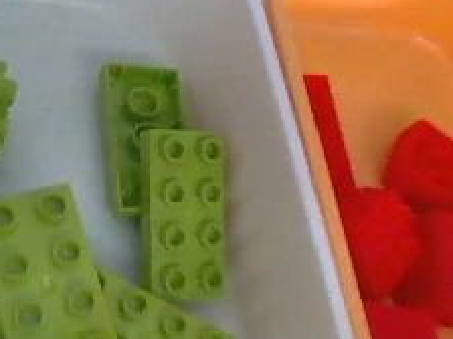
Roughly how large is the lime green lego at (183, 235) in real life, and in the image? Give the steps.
Real size: about 6.2 cm
Edge pixels: (183, 132), (183, 299)
Size in pixels = 299 - 132 = 167 px
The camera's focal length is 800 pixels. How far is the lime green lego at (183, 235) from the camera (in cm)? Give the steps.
Distance from the camera = focal length * real size / size in pixels = 800 * 6.2 / 167 = 29.7 cm
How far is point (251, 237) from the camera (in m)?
0.30
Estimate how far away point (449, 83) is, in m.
0.43
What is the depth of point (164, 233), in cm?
28.8
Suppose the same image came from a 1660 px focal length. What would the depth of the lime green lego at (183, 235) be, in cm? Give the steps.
Distance from the camera = focal length * real size / size in pixels = 1660 * 6.2 / 167 = 61.6 cm
